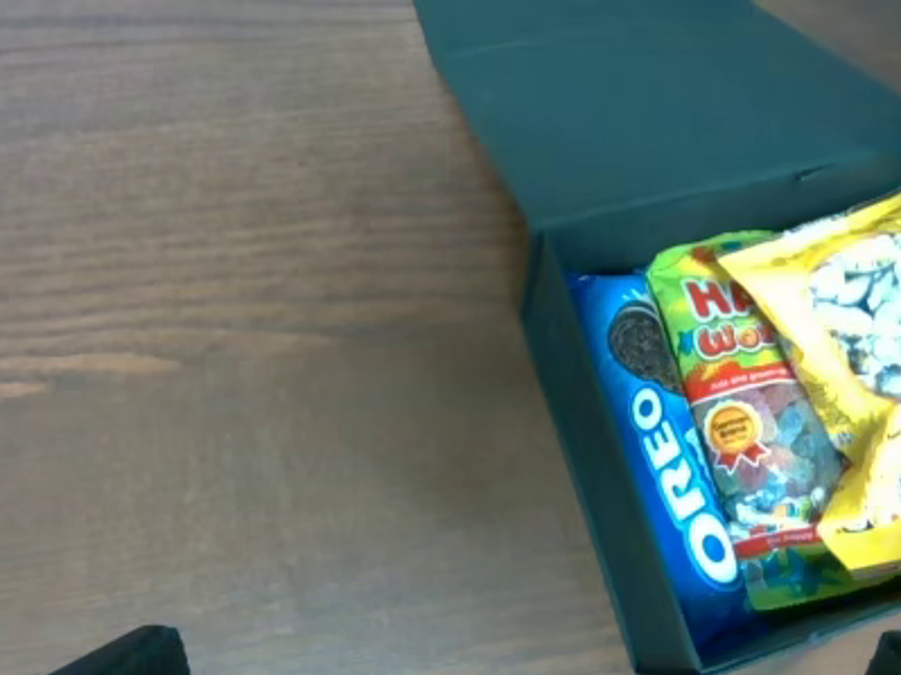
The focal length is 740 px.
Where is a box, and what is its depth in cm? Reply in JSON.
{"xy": [674, 123], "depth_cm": 35.1}
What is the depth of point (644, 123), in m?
0.35
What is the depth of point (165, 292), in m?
0.36
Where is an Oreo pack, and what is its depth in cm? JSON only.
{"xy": [628, 342], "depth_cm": 32.1}
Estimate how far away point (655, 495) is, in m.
0.30
